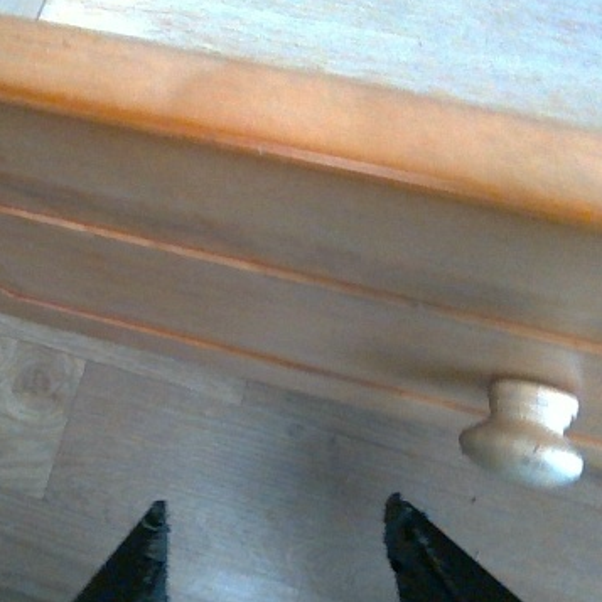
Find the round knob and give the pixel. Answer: x=525, y=432
